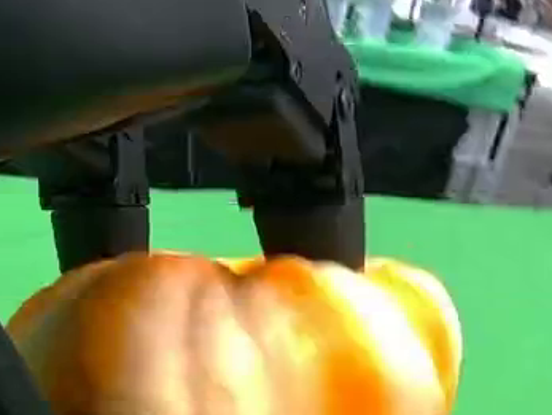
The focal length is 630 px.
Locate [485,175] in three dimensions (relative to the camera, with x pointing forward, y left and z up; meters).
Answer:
(0.809, -0.267, 0.040)

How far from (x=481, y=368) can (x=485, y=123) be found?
1.699 ft

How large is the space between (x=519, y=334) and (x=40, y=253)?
0.282 meters

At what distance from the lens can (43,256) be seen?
355 mm

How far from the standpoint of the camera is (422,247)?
1.519 feet

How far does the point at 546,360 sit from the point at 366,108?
490 mm

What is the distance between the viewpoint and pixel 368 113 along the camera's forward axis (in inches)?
30.92

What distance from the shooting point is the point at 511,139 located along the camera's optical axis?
79.2 centimetres

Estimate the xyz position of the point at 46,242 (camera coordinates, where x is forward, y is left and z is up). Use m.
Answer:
(0.371, 0.137, -0.021)

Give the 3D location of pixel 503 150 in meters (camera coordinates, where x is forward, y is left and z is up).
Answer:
(0.796, -0.284, 0.071)

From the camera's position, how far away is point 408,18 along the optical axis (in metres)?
0.814

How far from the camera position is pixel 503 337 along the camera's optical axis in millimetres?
357

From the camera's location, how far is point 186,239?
40.4 centimetres

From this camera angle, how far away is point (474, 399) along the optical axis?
0.298m

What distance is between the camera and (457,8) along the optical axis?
81.9 centimetres

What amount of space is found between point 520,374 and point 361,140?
50.6 cm
